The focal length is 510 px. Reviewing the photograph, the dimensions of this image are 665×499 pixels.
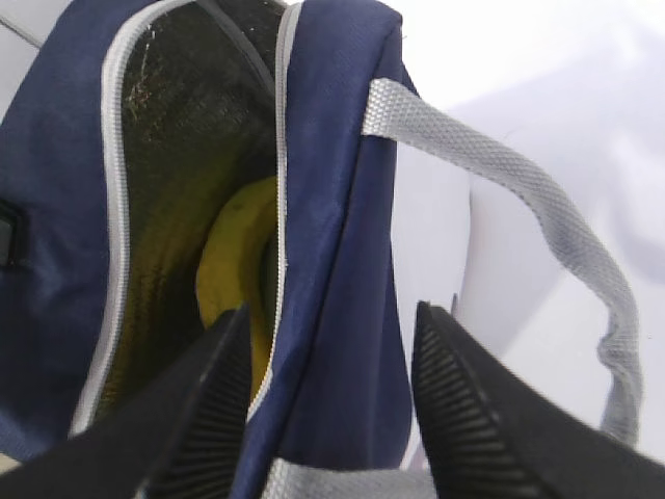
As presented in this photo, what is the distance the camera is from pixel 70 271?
188 millimetres

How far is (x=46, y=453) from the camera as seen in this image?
0.212ft

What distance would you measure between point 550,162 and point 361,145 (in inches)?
9.42

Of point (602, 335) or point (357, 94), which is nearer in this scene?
point (357, 94)

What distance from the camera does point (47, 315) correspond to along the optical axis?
0.189m

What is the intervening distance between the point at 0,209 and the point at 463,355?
0.165 meters

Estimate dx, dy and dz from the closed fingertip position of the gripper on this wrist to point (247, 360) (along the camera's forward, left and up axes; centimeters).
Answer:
(-0.5, 1.9, -0.4)

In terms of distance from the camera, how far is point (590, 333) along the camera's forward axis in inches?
11.31

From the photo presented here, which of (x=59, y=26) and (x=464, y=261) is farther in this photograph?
(x=464, y=261)

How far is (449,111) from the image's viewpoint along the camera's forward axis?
0.385 metres

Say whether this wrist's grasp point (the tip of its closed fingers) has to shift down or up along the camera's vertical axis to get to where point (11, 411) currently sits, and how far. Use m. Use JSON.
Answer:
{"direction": "down", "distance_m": 0.038}

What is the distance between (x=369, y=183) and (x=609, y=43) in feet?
0.973

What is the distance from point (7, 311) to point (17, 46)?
1051 mm

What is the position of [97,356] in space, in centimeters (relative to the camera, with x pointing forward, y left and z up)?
(19.9, 9.2, -4.9)

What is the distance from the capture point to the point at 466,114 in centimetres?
37.7

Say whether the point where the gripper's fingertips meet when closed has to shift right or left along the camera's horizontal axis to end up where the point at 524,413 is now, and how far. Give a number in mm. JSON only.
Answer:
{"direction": "right", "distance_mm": 29}

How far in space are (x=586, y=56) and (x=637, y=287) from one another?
164 millimetres

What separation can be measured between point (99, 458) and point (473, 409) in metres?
0.053

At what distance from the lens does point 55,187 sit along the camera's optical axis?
7.03 inches

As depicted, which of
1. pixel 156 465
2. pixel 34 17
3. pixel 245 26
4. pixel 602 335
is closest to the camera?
pixel 156 465

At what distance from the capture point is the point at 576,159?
32.7 cm

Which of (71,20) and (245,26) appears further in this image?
(245,26)

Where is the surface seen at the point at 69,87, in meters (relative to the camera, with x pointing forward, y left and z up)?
(0.173, 0.089, 0.048)

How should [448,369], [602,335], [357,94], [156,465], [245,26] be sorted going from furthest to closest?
1. [602,335]
2. [245,26]
3. [357,94]
4. [448,369]
5. [156,465]

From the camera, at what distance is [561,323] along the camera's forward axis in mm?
296

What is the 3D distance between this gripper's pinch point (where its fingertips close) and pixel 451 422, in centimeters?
3.8

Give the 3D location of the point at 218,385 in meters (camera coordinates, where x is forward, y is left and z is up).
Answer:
(0.092, 0.021, -0.028)
